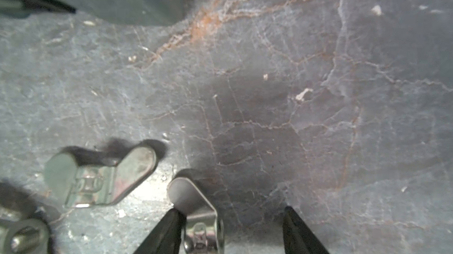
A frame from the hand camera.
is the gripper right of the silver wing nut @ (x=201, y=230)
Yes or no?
Yes
